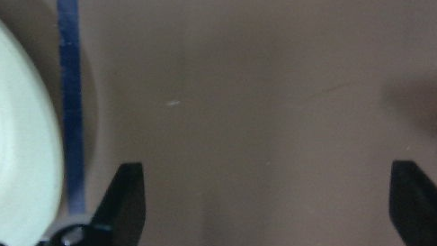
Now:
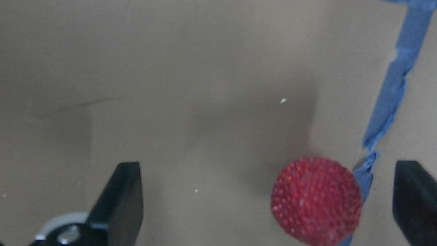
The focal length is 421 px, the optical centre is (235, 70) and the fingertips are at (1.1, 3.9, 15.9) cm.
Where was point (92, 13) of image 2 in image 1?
[338, 24]
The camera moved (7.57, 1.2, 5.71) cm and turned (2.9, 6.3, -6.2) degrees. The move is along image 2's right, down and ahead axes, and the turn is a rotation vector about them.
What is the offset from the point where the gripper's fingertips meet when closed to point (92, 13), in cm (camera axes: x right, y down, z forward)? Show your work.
Match in image 1: (338, 24)
Lens distortion: small
Corrected for the turn = (338, 24) rotated by (-2.9, -6.3, 6.2) degrees = (293, 55)
Parallax in x = 293 - 92 = 201 px
Pixels from centre = 293 - 235 = 58 px
Depth = (focal length × move right - pixels from centre × move ahead) / parallax = (421 × 7.57 - 58 × 5.71) / 201 = (3186.97 - 331.18) / 201 = 2855.79 / 201 = 14.2 cm
Right of the camera = (x - centre x) × depth / focal length = (92 - 235) × 14.2 / 421 = -4.8 cm
Down from the camera = (y - centre y) × depth / focal length = (13 - 70) × 14.2 / 421 = -1.9 cm
From the fingertips = (right, down, depth) - fingertips = (-4.8, -1.9, 14.2) - (1.1, 3.9, 15.9) = (-5.9, -5.8, -1.7) cm
Between the fingers? no
